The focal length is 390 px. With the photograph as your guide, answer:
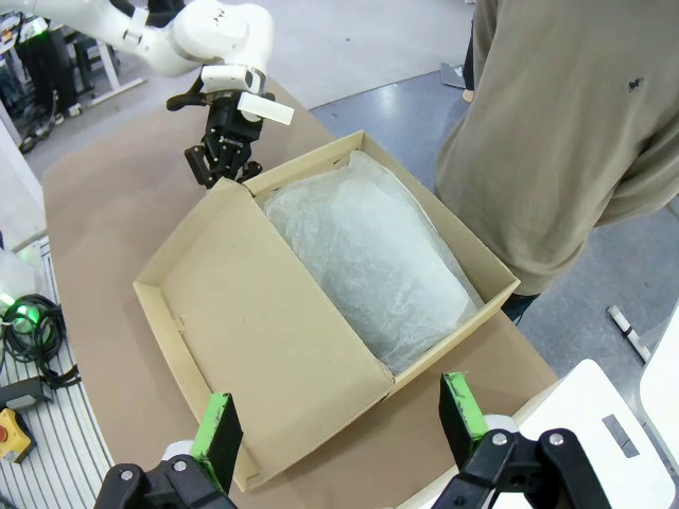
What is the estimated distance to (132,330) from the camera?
540mm

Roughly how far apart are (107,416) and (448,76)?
231.9cm

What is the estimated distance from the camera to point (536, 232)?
46.7 cm

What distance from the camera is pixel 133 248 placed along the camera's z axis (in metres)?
0.62

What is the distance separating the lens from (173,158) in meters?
0.72

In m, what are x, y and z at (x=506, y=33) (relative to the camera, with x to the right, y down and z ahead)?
(0.206, -0.279, 0.371)

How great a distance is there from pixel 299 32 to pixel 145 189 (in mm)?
2371

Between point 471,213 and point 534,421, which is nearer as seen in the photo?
point 534,421

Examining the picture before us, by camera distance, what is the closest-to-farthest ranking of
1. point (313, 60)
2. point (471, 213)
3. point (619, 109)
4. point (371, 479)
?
point (619, 109) < point (371, 479) < point (471, 213) < point (313, 60)

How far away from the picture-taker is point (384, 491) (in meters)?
0.40

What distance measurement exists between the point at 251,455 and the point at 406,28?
9.351 feet

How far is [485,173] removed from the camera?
494mm

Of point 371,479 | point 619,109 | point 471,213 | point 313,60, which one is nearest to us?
point 619,109

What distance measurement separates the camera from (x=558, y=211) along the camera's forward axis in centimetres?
42.6

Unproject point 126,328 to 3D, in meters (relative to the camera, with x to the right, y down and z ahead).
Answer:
(-0.324, 0.097, 0.543)

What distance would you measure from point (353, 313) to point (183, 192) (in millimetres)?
418

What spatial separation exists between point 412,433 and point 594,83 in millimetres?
444

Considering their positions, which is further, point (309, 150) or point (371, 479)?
point (309, 150)

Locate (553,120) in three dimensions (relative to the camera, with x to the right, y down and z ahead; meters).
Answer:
(0.246, -0.164, 0.365)

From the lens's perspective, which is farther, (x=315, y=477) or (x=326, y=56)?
(x=326, y=56)

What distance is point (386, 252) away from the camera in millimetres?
452

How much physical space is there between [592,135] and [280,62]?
2.35m

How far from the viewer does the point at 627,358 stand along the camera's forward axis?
3.801 feet
